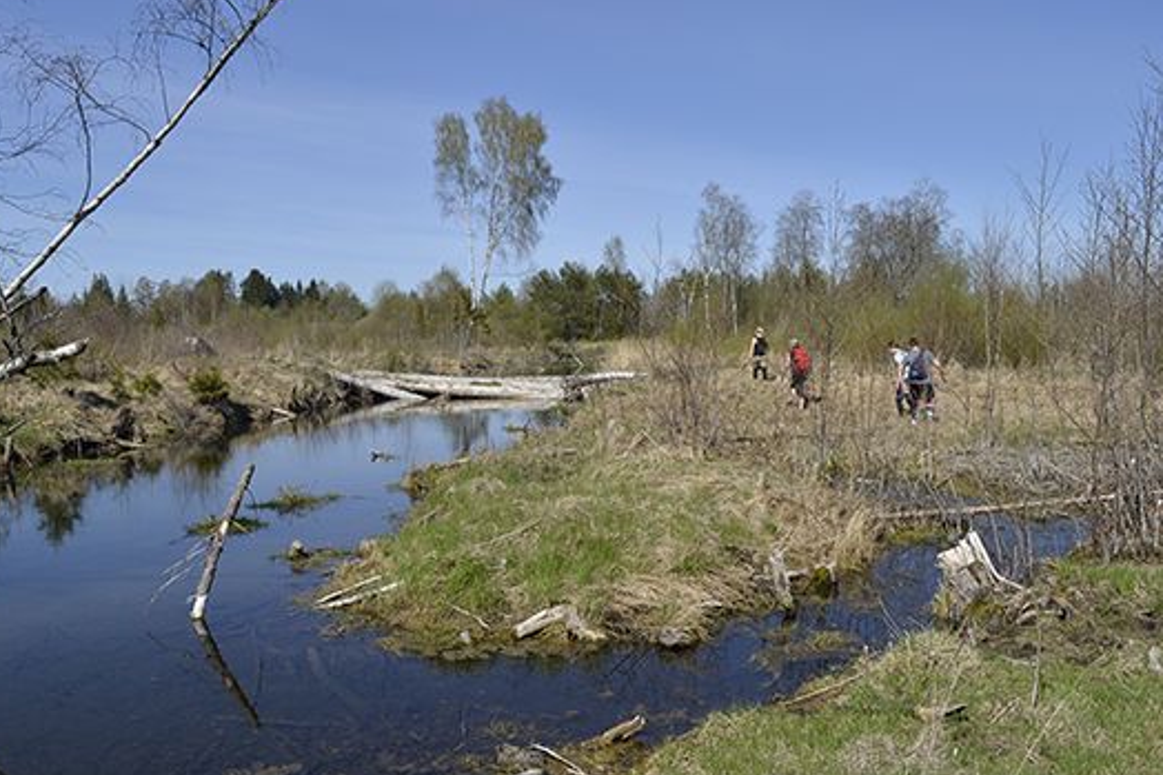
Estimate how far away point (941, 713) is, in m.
5.71
